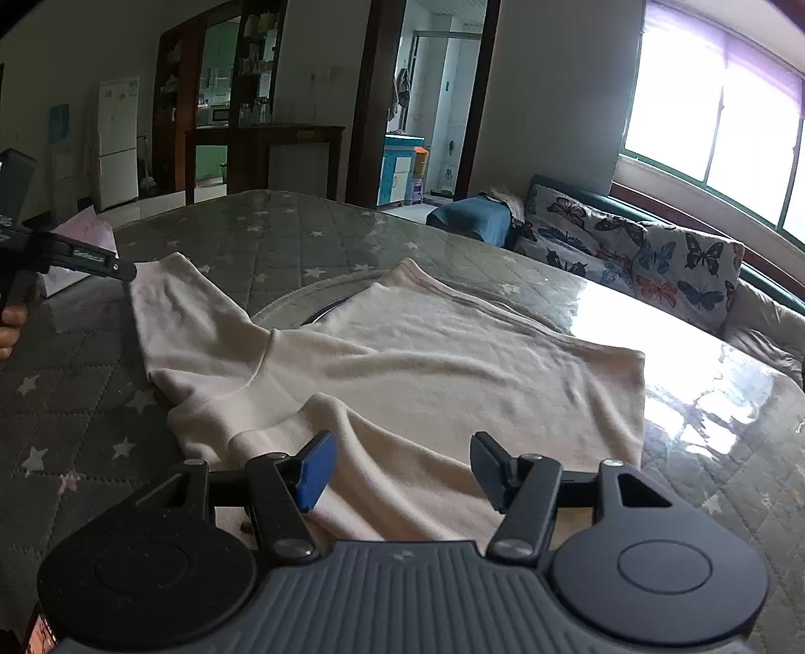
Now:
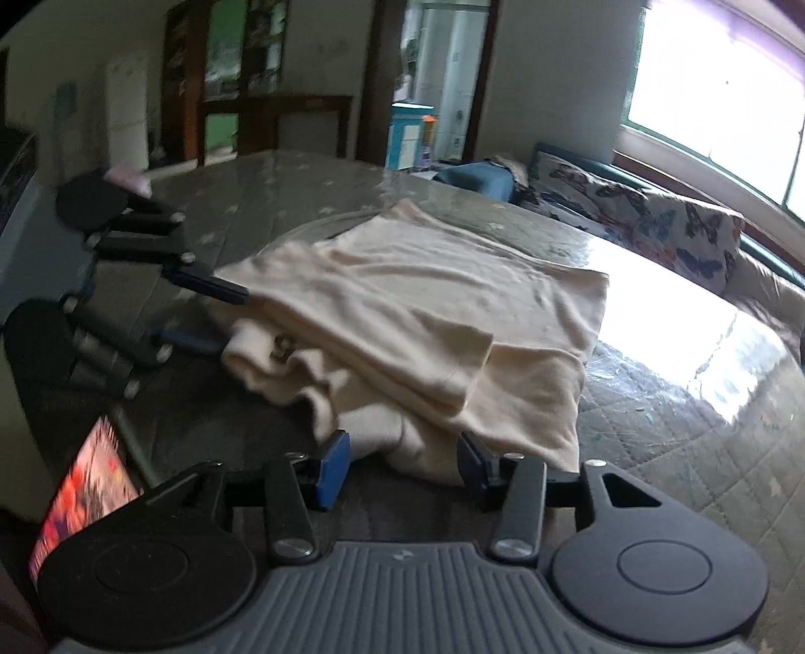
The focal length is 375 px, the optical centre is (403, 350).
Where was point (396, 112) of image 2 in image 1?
[387, 143]
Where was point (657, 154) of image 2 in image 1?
[654, 183]
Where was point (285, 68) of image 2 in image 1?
[276, 97]
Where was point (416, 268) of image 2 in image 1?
[426, 363]
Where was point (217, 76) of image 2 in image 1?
[209, 104]
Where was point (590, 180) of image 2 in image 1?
[588, 213]
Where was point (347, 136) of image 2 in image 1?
[338, 169]
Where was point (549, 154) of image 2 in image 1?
[546, 187]
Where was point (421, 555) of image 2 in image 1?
on the gripper
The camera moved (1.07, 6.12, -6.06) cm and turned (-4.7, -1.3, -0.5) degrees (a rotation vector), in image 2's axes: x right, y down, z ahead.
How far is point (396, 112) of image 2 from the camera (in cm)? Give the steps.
In image 1: (387, 143)
Lens distortion: too large to triangulate
Estimated depth ~ 271.0 cm
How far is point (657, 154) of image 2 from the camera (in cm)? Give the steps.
In image 1: (654, 183)
Lens distortion: too large to triangulate
Estimated depth ~ 180.0 cm
